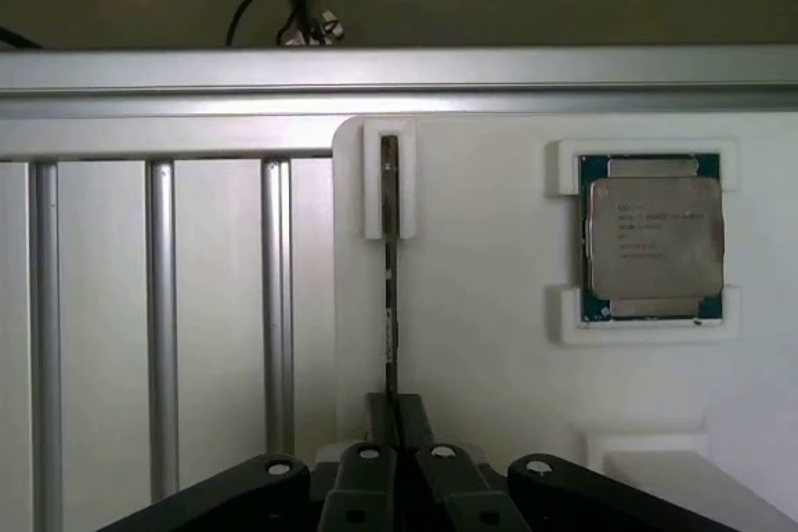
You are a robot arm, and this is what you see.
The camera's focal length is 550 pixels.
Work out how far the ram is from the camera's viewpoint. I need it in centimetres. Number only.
17.6
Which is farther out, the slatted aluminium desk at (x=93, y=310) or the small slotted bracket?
slatted aluminium desk
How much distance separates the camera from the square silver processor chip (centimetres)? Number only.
16.7
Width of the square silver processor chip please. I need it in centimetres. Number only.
4.2
